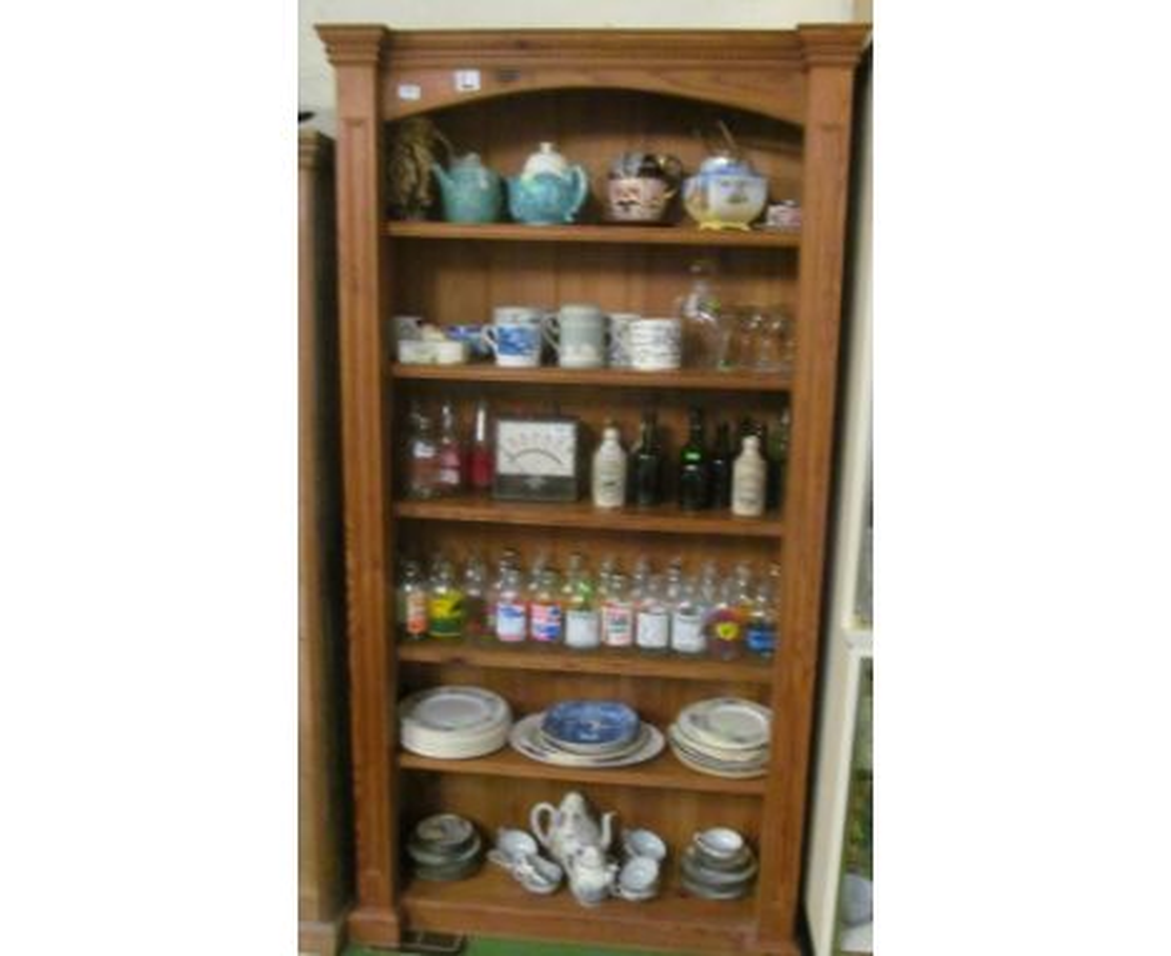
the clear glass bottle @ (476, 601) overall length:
0.2 m
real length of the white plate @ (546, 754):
0.4 m
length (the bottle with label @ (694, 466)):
0.2 m
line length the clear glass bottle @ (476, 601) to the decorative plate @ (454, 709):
0.3 m
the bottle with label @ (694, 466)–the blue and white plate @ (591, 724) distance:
0.7 m
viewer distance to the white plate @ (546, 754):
2.8 m
